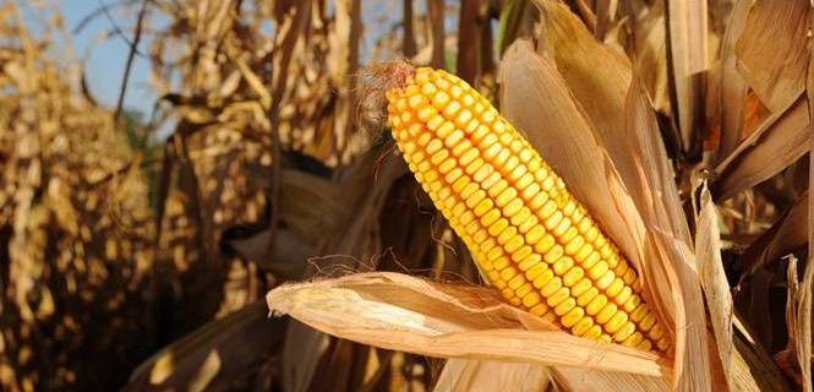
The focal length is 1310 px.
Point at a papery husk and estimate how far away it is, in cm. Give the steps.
Position in the image: (447, 324)
Edge pixels: (274, 290), (667, 368)
Size in pixels = √((667 − 274)² + (368 − 290)²) = 401 px
Physical size ≈ 17.5 cm
Distance from the camera = focal length × physical size / size in pixels = 1310 × 17.5 / 401 = 57.2 cm
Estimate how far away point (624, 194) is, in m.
0.601
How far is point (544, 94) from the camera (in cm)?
62.3
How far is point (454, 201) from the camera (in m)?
0.567
